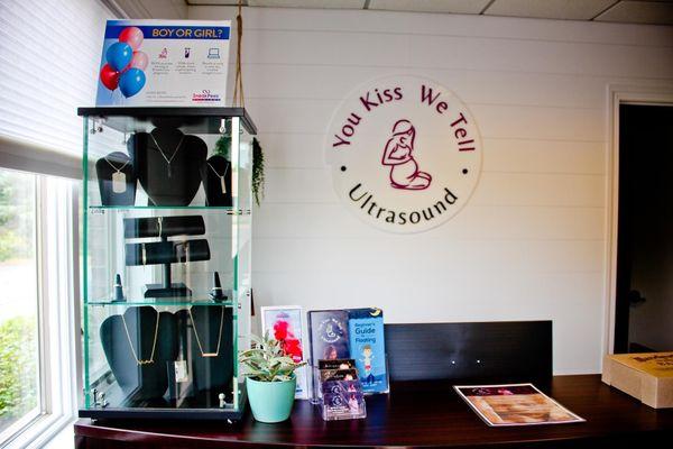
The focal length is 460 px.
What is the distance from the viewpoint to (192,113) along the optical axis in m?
1.42

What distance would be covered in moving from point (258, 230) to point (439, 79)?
1.44 metres

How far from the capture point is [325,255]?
2818 millimetres

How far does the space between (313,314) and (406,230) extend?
136cm

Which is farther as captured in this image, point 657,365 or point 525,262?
point 525,262

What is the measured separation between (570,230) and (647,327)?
66.8 inches

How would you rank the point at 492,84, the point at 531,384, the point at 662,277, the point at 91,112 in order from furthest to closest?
the point at 662,277, the point at 492,84, the point at 531,384, the point at 91,112

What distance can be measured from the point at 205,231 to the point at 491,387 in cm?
115

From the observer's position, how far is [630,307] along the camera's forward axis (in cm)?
396

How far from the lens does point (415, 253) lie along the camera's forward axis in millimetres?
2854

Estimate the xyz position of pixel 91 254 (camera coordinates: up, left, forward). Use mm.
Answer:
(-91, 753, 1417)

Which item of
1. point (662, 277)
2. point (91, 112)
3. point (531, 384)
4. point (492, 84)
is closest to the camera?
point (91, 112)

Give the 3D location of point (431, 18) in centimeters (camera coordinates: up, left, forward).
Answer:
(125, -58, 281)

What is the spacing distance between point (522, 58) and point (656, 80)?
2.97ft

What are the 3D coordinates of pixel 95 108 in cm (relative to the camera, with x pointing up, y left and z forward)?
(35, 73, 140)

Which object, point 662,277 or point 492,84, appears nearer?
point 492,84

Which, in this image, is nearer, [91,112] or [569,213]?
[91,112]

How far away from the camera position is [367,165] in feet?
9.18

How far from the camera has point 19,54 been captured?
129 cm

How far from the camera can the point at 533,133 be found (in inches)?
114

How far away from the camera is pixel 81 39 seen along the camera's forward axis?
1.64 metres

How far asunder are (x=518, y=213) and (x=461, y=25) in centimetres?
122

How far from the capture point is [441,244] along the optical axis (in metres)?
2.87
